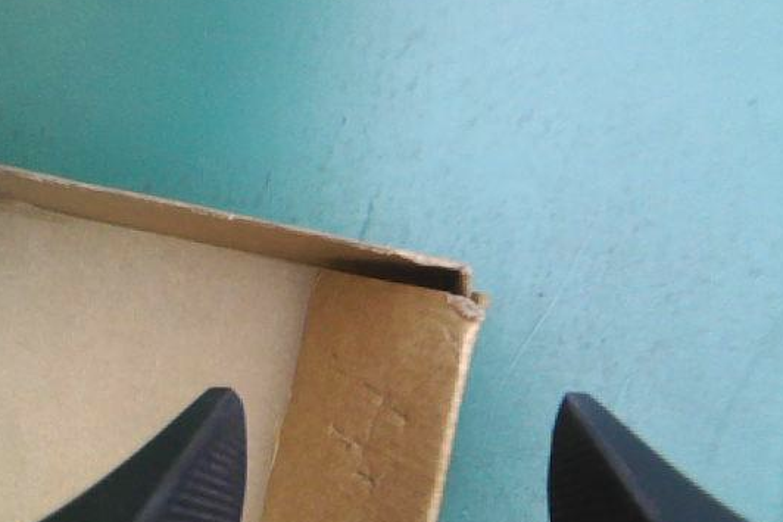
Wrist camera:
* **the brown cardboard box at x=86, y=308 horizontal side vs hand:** left
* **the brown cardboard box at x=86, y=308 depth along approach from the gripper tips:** 0.167 meters
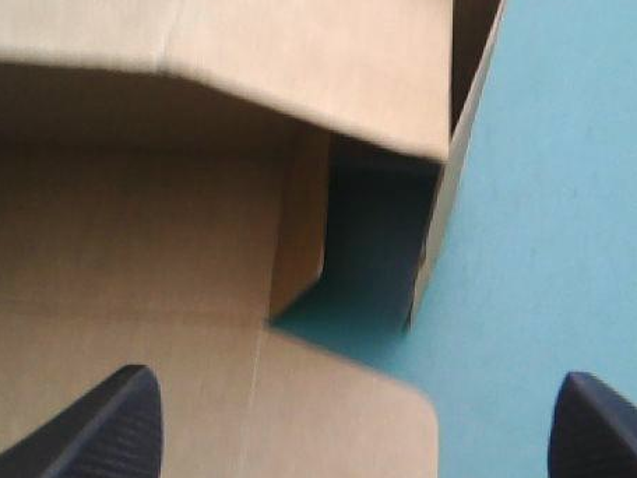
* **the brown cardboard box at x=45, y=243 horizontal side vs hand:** left
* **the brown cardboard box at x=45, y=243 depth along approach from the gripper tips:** 0.260 meters
